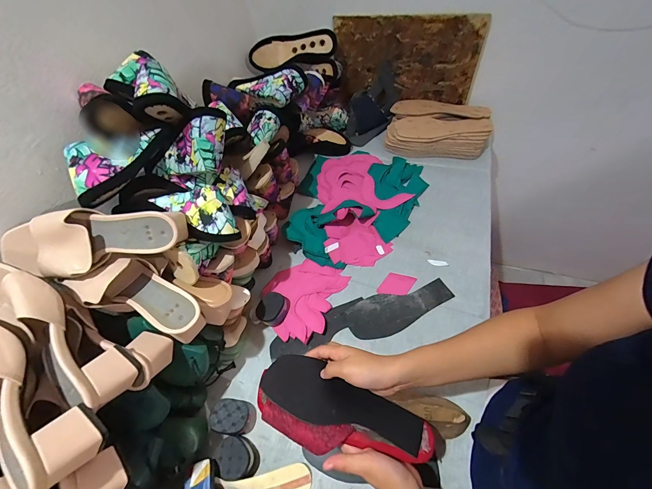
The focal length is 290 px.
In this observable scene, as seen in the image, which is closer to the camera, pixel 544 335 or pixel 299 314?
pixel 544 335

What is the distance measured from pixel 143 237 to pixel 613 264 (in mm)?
1690

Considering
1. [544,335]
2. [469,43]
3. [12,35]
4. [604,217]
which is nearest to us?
[544,335]

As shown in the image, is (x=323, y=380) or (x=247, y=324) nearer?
(x=323, y=380)

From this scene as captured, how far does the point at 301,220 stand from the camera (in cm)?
68.1

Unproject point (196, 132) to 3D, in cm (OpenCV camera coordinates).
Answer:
(-19.8, -17.2, 45.0)

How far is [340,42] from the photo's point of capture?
2.622 ft

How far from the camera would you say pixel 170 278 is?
0.48 metres

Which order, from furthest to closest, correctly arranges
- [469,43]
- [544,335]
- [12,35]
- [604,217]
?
[604,217] → [469,43] → [12,35] → [544,335]

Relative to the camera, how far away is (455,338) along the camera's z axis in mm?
375

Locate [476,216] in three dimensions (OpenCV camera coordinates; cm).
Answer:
(34.5, -6.3, 67.2)

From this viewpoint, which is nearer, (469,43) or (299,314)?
(299,314)

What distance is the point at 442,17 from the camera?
2.284 feet

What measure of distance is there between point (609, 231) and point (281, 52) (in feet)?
4.48

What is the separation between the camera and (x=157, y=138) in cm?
50.1

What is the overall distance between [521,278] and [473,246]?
96.2 cm

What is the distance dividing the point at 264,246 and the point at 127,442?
0.36m

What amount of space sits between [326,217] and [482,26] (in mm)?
575

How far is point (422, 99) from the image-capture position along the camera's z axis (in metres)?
0.85

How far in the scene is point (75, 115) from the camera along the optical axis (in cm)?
45.8

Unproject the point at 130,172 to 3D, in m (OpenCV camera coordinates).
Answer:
(-0.310, -0.114, 0.466)

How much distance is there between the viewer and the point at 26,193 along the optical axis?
423 millimetres

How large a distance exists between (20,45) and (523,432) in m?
0.80
